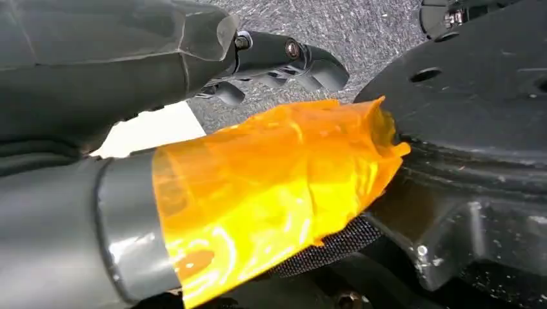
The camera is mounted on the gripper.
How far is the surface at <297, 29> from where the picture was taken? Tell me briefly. 758 millimeters from the camera.
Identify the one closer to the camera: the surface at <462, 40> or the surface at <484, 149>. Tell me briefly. That would be the surface at <484, 149>.
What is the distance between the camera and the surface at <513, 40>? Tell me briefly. The surface at <513, 40> sits about 88 millimeters away.
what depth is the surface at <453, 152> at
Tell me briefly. The surface at <453, 152> sits about 68 millimeters away.
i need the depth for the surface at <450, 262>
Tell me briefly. I'd say 64 millimeters.
